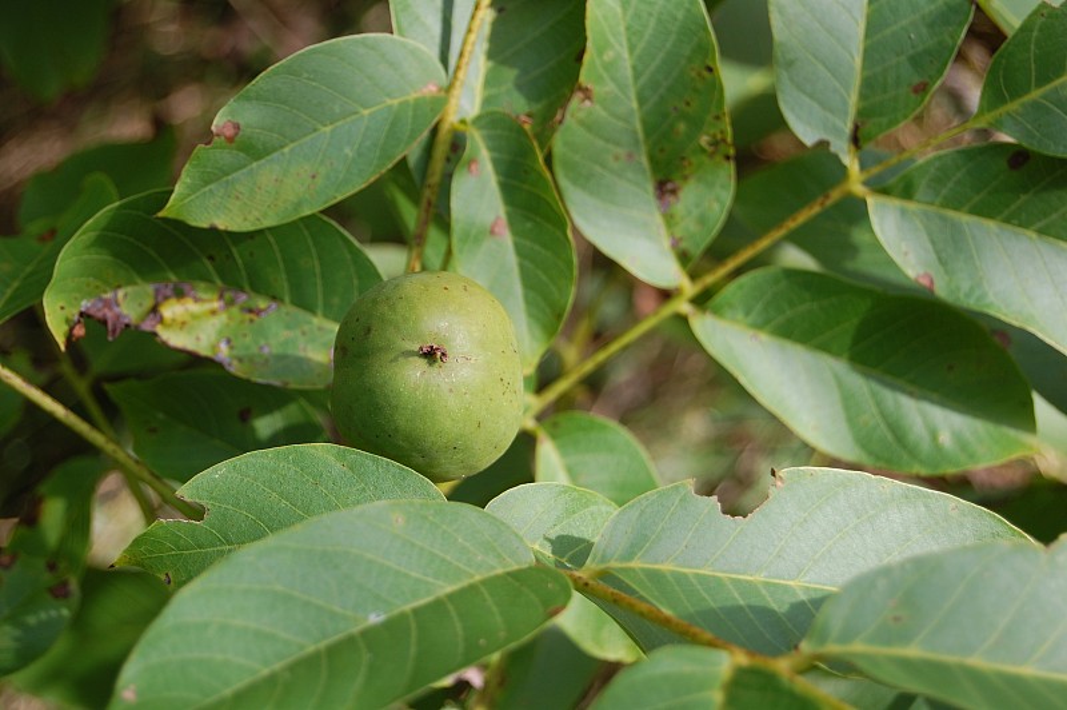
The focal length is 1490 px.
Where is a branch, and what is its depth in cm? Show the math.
Pixel: (683, 299)
Opposite edges: (526, 411), (848, 182)
Size in the image = sqrt((848 - 526)^2 + (411 - 182)^2) = 395 px
Real size ≈ 10.5 cm
Depth = focal length * real size / size in the image = 1490 * 10.5 / 395 = 39.6 cm
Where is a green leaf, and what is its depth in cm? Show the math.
Pixel: (772, 549)
Opposite edges: (600, 581), (1020, 533)
Size in the image = sqrt((1020 - 600)^2 + (581 - 533)^2) = 423 px
Real size ≈ 8.9 cm
Depth = focal length * real size / size in the image = 1490 * 8.9 / 423 = 31.3 cm
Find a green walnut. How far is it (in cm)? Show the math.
Pixel: (427, 375)
Opposite edges: (392, 279), (467, 474)
Size in the image = sqrt((467 - 392)^2 + (474 - 279)^2) = 209 px
Real size ≈ 4.6 cm
Depth = focal length * real size / size in the image = 1490 * 4.6 / 209 = 32.8 cm
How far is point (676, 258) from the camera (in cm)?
40.0
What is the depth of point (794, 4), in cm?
36.8
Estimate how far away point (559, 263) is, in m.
0.377
